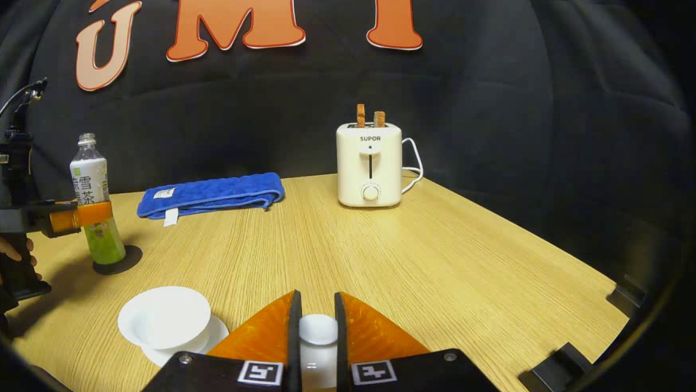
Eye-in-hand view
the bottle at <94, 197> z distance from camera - 0.22m.
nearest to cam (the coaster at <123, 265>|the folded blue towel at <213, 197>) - The coaster.
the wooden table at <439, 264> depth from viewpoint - 0.31m.
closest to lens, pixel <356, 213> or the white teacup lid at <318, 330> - The white teacup lid at <318, 330>.
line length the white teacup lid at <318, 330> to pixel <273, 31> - 0.74m.
